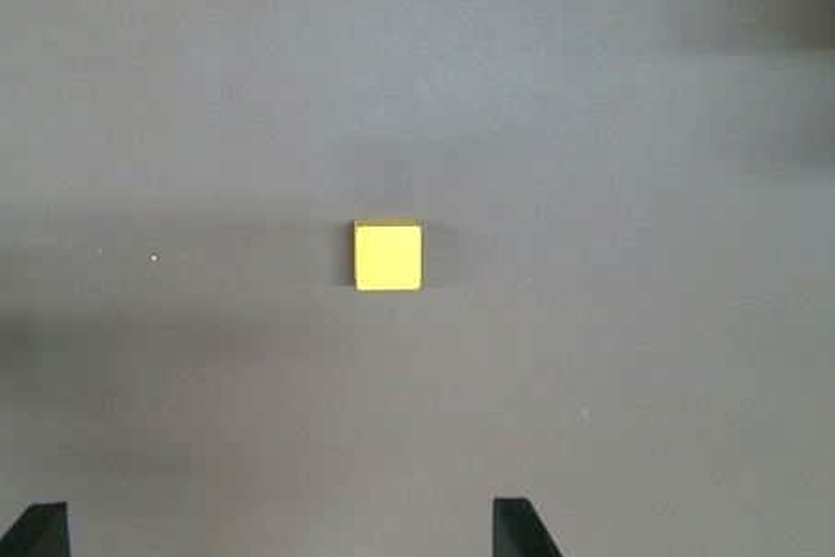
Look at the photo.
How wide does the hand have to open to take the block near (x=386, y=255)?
55 mm
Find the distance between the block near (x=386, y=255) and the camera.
551 mm
